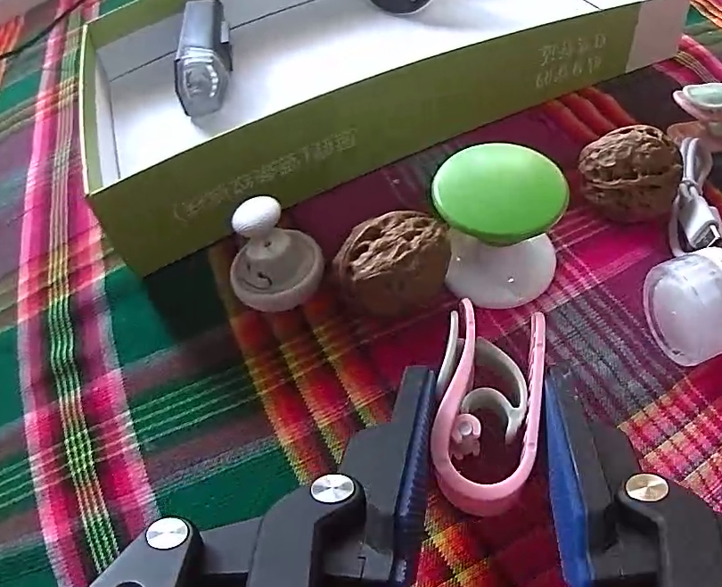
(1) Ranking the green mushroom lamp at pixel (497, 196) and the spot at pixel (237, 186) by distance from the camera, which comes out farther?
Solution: spot at pixel (237, 186)
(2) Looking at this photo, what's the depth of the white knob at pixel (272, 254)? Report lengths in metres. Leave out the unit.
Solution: 0.141
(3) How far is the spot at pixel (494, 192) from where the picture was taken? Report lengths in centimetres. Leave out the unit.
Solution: 12.7
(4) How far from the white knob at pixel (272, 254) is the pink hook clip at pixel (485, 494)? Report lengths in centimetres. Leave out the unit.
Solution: 7.8
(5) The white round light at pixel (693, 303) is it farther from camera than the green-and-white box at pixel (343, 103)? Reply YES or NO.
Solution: NO
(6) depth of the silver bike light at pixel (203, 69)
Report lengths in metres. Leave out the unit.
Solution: 0.195
